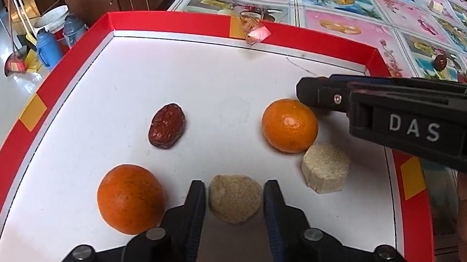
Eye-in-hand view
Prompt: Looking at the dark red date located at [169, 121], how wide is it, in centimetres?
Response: That'd be about 2.0 centimetres.

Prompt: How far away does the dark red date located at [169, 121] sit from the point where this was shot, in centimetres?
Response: It's 14.3 centimetres away.

